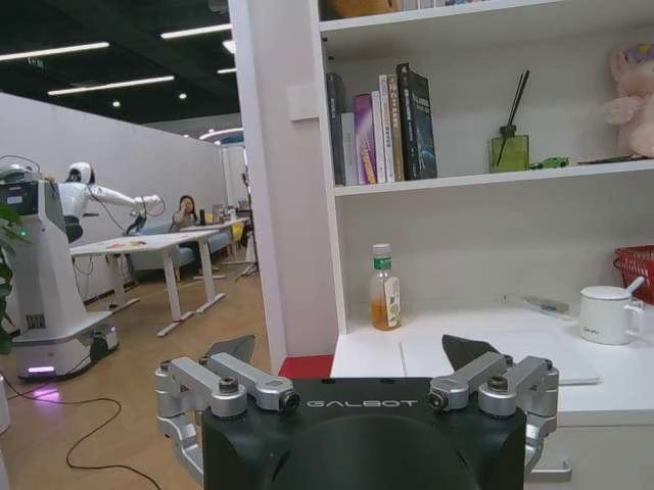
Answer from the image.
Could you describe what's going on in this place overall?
A gripper is facing a white shelving unit that holds books, decorations and a few items on a counter. To the left, the room opens into a larger space with a white robot beside long white tables. A person is sitting farther back near the tables.
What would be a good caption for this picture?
A gripper faces a white bookshelf while another robot stands by tables in the room beyond.
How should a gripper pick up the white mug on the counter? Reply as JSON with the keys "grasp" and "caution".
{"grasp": "Hold it gently by the handle or around the body and keep it upright", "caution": "Something is sticking out of the top, so avoid tipping or bumping it"}
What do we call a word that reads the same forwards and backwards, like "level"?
A word that reads the same in both directions is called a palindrome.
How far away from the viewer does the spot at pixel (34, 276) sit (cm)? Roughly is fine.
~254 cm
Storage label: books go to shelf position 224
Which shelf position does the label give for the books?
Position 224
